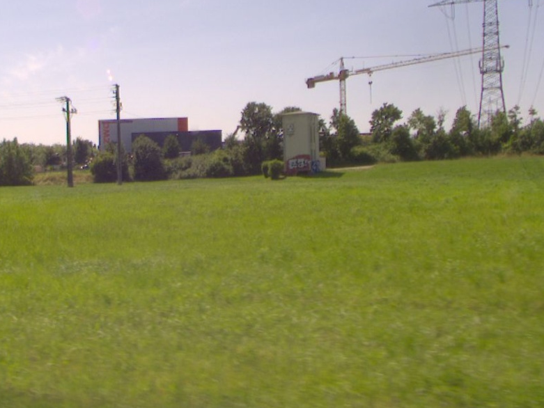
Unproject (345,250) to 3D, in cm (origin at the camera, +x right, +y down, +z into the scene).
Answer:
(169, 107, 1737)

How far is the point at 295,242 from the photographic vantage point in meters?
18.8

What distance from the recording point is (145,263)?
50.8 ft

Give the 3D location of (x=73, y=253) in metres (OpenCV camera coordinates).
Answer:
(-5.04, 1.23, 16.87)

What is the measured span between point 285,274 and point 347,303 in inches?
105

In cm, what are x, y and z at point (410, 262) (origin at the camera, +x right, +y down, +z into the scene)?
(284, 118, 1536)

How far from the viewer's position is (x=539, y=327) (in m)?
9.51

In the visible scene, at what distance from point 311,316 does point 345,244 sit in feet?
30.7

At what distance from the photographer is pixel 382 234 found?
2212 centimetres

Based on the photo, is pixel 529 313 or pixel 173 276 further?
pixel 173 276

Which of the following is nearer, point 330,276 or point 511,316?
point 511,316

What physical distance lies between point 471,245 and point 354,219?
7.86 meters

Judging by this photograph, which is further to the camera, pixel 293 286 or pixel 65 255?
pixel 65 255

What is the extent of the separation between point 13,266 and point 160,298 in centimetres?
533

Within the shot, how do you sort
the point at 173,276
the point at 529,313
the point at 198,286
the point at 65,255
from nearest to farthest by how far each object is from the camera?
the point at 529,313 → the point at 198,286 → the point at 173,276 → the point at 65,255

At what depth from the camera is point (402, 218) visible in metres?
27.9

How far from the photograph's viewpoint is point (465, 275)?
13.6m

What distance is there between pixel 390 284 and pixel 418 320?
2664mm

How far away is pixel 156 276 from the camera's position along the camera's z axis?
1231 cm

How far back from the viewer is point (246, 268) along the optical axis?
14.7 meters

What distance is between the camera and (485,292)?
39.4 ft

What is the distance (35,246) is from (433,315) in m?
12.7

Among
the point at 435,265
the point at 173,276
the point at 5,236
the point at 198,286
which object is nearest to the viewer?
the point at 198,286
